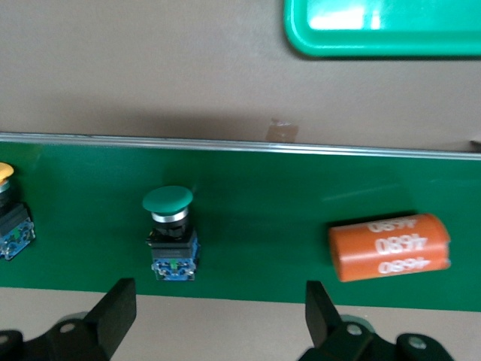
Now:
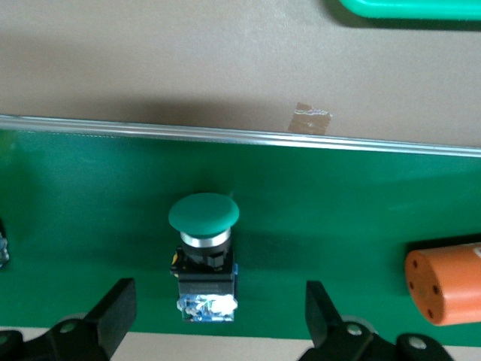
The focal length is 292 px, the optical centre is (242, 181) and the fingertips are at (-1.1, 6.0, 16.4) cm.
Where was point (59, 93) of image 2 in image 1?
[80, 116]
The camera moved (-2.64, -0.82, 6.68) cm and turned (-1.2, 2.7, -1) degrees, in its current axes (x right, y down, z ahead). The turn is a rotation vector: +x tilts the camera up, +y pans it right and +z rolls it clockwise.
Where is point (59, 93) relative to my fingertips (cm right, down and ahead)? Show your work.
Same point in image 1: (80, 116)
Lens distortion: small
Without the rotation = (80, 116) rotated by (1.2, -2.7, 1) degrees = (62, 105)
Disparity in y = 105 − 93 = 12 px
Pixels from centre = 105 − 181 = -76 px
Depth = (focal length × move down − pixels from centre × move ahead) ÷ disparity = (292 × (-0.82) − (-76) × 6.68) ÷ 12 = (-239.44 − (-507.68)) ÷ 12 = 268.24 ÷ 12 = 22.4 cm
Right of the camera ≈ -14.2 cm
Down from the camera ≈ -6.8 cm
Offset = (right, down, depth) − fingertips = (-14.2, -6.8, 22.4) − (-1.1, 6.0, 16.4) = (-13.1, -12.8, 6.0) cm
Would the fingertips close on that exact spot? no
